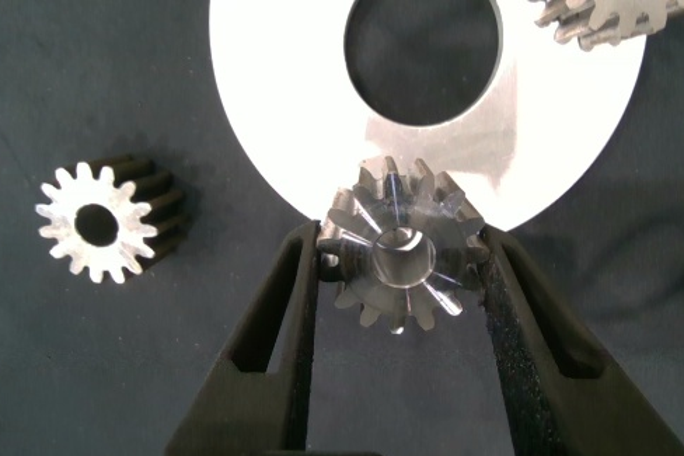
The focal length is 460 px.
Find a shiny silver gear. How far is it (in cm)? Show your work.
Position in the image: (398, 240)
Edge pixels: (359, 303), (452, 182)
Apparent size = sqrt((452 - 359)^2 + (303 - 182)^2) = 153 px
Real size ≈ 3.8 cm
Distance from the camera = focal length * real size / apparent size = 460 * 3.8 / 153 = 11.4 cm
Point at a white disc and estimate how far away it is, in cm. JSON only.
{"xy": [517, 148], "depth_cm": 15.3}
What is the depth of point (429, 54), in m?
0.150
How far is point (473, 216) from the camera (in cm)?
11.1
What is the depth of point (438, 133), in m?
0.153
